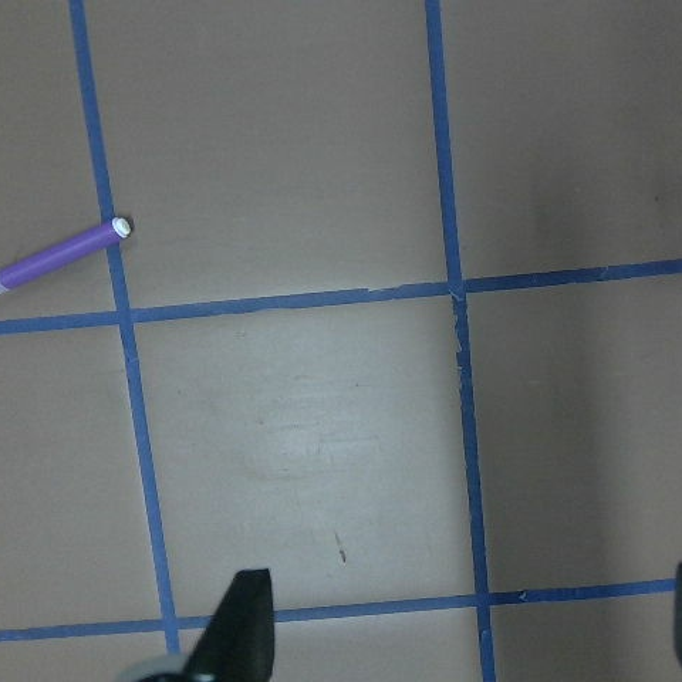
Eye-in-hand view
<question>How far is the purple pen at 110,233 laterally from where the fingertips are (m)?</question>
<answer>0.227 m to the left</answer>
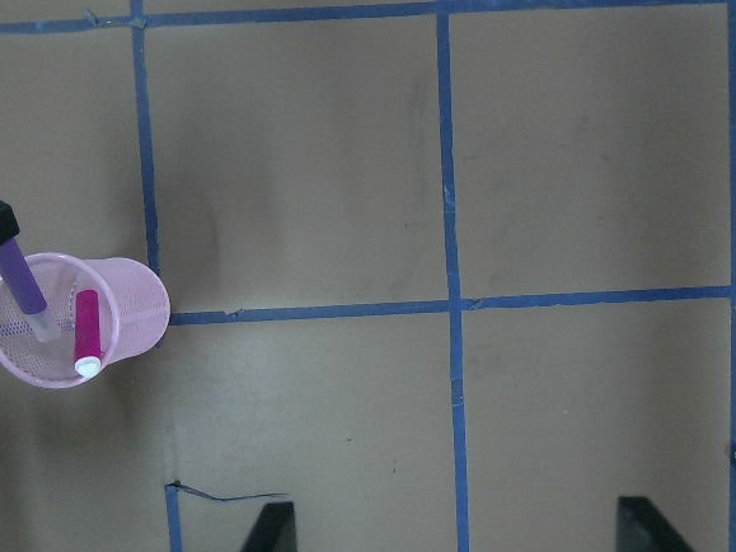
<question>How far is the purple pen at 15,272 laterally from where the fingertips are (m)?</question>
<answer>0.256 m to the left</answer>
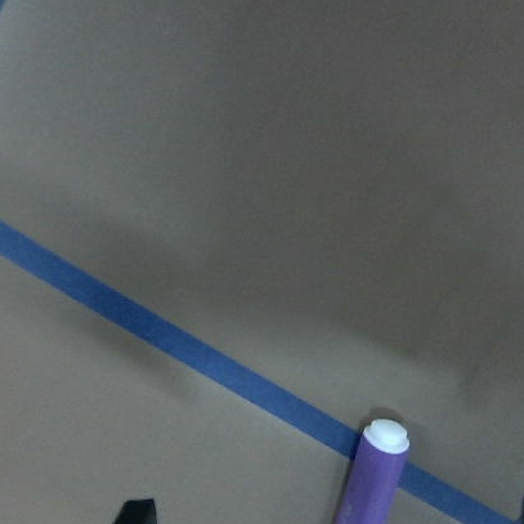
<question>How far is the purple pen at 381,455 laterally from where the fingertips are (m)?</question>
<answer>0.017 m to the right</answer>
